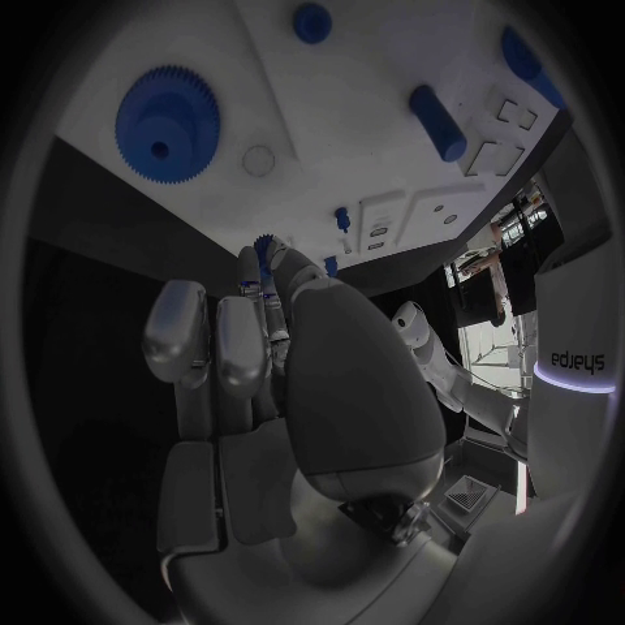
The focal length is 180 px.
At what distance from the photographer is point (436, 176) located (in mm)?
131

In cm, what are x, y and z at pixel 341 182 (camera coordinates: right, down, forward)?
(3.0, -9.2, 13.8)

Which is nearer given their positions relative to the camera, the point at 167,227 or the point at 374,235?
the point at 167,227

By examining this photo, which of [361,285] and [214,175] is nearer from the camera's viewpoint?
[214,175]

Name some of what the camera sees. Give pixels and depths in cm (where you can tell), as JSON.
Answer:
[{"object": "blue peg", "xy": [438, 121]}, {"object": "small blue gear", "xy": [266, 244]}, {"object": "large blue gear", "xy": [166, 119]}, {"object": "board", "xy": [365, 132], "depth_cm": 8.2}]

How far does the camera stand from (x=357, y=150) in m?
0.097

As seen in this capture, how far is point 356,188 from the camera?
0.476 feet

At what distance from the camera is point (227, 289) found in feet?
0.994

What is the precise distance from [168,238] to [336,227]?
192mm

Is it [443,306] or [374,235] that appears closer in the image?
[374,235]

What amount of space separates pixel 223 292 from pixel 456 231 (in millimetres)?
446

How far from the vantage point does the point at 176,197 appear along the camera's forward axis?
0.103 meters

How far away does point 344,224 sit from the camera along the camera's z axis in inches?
6.73

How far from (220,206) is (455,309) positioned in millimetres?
1874

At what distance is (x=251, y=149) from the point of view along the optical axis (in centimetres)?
9.2

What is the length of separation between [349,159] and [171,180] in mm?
125

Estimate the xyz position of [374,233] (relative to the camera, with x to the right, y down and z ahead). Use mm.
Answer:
(88, -84, 213)

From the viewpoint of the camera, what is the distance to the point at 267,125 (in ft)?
0.265
